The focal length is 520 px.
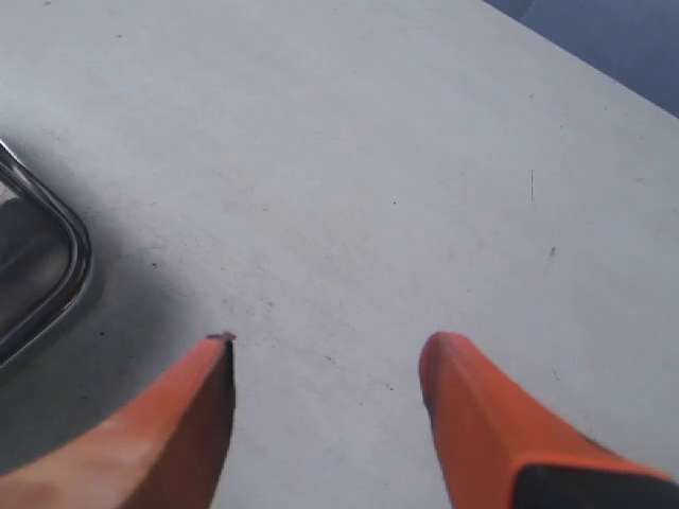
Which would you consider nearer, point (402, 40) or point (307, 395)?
point (307, 395)

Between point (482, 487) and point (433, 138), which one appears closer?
point (482, 487)

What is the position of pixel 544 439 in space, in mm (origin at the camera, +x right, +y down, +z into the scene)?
(30, 30, 76)

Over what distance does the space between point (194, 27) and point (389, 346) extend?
30.4 centimetres

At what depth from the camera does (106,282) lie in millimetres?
373

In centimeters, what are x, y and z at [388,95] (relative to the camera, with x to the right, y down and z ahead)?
(4.3, -11.5, 44.2)

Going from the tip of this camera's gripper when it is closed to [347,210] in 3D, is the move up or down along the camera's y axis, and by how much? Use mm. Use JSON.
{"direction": "up", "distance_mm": 49}

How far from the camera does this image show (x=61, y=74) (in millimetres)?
412

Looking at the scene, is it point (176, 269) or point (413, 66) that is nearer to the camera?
point (176, 269)

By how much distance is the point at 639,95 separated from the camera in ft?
1.548

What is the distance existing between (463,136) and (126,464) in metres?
0.410

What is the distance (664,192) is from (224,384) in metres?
0.457

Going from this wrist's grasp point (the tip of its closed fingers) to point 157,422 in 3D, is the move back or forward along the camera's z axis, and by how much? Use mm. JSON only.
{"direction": "back", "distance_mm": 41}

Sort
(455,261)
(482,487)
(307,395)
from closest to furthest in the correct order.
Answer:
(482,487)
(307,395)
(455,261)

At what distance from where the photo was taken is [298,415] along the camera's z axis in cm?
36.3

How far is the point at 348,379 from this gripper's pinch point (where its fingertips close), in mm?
264

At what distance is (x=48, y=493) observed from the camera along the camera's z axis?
6.0cm

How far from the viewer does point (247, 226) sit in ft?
1.300

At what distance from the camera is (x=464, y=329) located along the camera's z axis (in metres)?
0.394

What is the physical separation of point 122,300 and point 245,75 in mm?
202

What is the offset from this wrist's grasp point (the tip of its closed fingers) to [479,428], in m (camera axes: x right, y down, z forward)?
(0.024, 0.001, -0.031)

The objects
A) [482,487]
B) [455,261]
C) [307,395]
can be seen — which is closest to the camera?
[482,487]

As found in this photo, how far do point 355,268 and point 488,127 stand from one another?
0.170 meters

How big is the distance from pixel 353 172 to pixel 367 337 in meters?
0.131

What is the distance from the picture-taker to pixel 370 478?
35.8 centimetres

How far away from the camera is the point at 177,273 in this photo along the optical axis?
1.249 ft

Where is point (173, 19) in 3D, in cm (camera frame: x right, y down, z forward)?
(-13.6, -17.7, 43.7)
